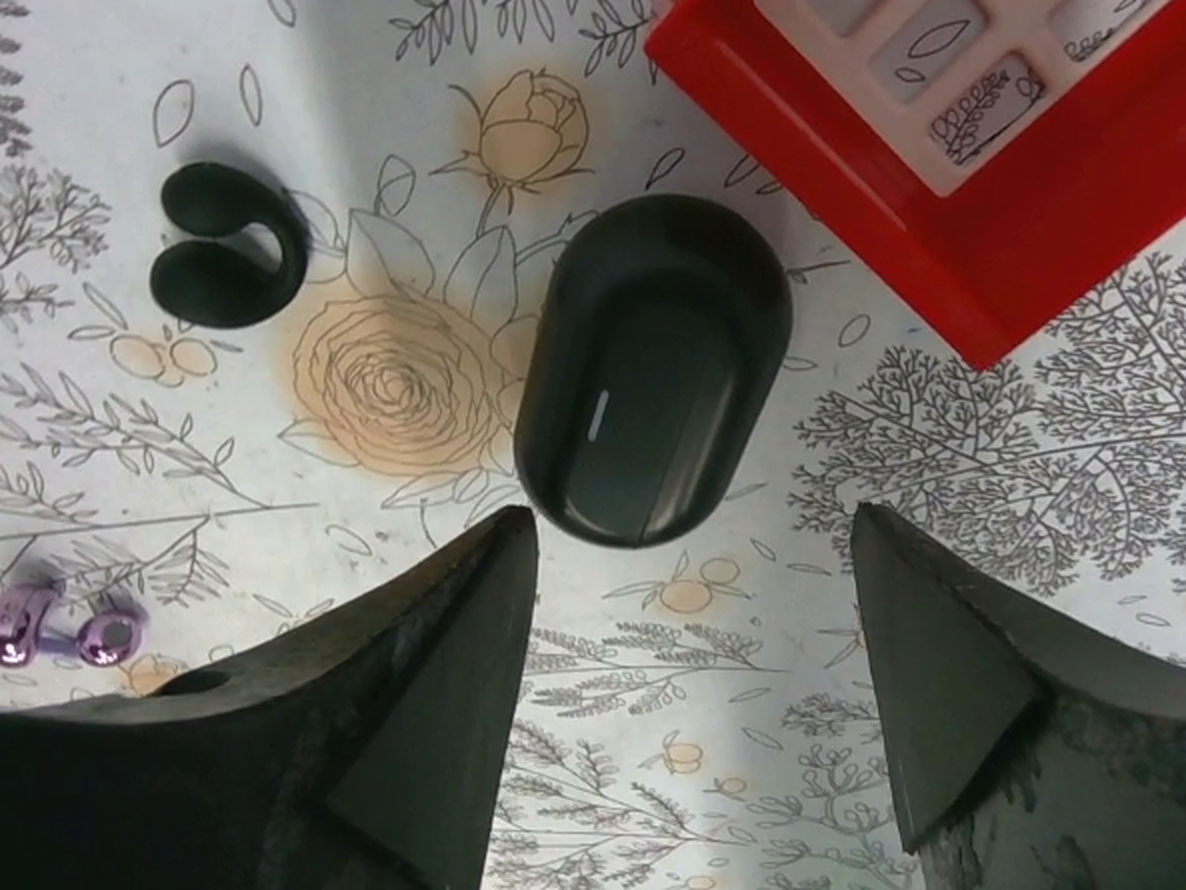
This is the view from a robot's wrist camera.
grip width for the black oval charging case - 3.7 cm.
the black oval charging case length - 6.1 cm.
depth at the black earbud - 14.1 cm.
